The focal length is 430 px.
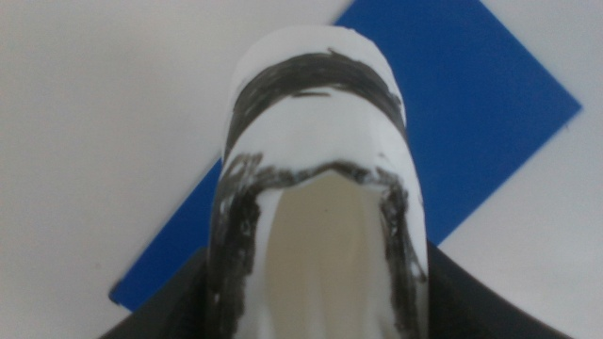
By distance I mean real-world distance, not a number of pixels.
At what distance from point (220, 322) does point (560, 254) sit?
0.179m

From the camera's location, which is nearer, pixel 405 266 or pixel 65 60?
pixel 405 266

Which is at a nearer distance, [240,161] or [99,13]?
[240,161]

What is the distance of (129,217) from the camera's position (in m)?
0.195

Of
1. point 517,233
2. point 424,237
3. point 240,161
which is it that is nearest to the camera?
point 240,161

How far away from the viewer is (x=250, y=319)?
0.294 ft

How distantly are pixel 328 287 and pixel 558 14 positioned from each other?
0.161 m

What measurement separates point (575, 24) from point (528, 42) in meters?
0.021

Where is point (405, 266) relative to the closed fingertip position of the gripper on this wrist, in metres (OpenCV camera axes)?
(0.021, -0.008, -0.016)

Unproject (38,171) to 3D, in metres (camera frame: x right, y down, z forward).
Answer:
(-0.117, 0.001, 0.191)

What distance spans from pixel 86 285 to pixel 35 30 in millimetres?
117

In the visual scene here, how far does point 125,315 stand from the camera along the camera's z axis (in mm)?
206

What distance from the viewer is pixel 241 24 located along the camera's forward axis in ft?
0.603

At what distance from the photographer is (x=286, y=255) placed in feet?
0.318

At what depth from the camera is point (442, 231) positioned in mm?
200

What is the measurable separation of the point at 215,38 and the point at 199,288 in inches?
4.85

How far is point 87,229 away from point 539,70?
21.3 centimetres

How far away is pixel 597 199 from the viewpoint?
19.7 cm

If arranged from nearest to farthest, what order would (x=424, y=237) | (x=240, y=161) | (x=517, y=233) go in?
(x=240, y=161), (x=424, y=237), (x=517, y=233)

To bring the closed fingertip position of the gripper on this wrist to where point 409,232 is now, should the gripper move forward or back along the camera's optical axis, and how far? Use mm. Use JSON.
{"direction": "forward", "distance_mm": 49}

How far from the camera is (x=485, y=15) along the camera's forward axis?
18.1cm

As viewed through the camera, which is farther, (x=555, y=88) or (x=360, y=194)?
(x=555, y=88)

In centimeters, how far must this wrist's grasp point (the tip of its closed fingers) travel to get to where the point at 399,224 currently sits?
5.4

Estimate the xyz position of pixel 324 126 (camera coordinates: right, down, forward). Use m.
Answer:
(0.005, -0.009, 0.092)

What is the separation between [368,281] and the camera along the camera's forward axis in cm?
9.8

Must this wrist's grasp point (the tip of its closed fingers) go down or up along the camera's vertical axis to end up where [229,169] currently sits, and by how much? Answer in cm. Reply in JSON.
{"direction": "up", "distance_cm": 3.1}

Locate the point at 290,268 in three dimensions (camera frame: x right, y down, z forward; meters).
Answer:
(-0.002, 0.023, 0.097)
